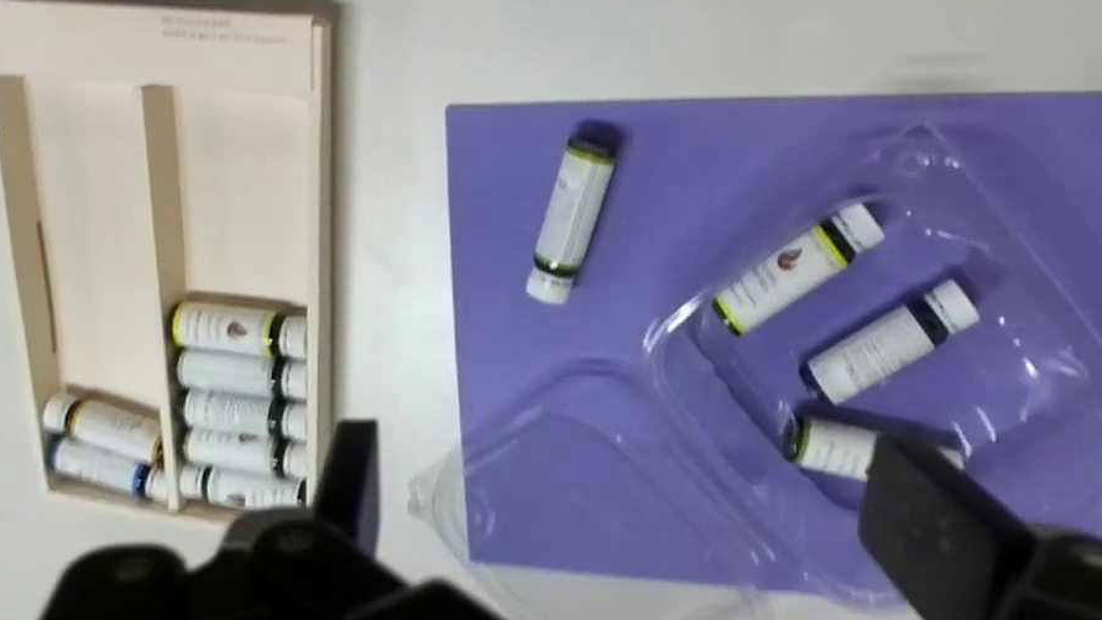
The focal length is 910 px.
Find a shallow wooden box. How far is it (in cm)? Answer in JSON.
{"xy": [157, 102], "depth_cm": 46.1}
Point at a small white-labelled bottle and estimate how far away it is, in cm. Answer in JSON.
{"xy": [113, 430], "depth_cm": 53.2}
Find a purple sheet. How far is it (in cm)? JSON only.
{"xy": [1086, 160], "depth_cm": 39.6}
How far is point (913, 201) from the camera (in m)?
0.416
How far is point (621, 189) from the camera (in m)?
0.441
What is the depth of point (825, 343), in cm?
44.8
